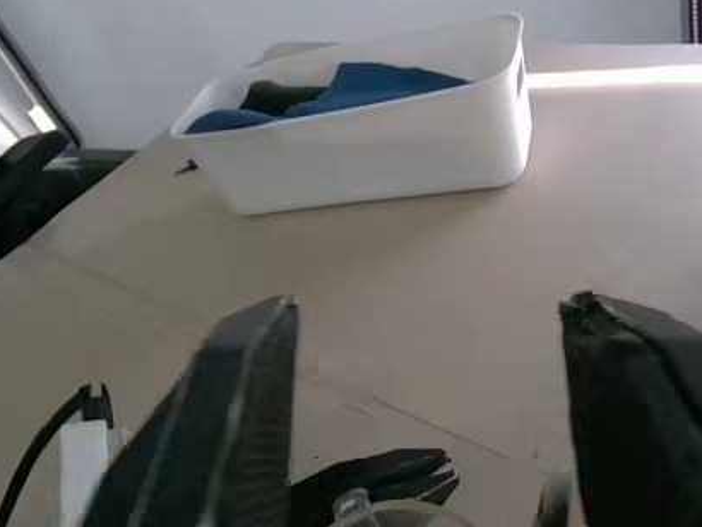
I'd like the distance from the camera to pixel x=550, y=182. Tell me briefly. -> Somewhere near 44.9 centimeters.
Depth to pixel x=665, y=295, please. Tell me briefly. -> Around 34.4 centimeters.
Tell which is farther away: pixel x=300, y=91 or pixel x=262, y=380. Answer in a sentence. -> Pixel x=300, y=91 is further away.
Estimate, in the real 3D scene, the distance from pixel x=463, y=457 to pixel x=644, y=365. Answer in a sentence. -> They're about 24.9 centimeters apart.
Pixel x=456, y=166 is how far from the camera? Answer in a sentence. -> Pixel x=456, y=166 sits about 45.0 centimeters away.
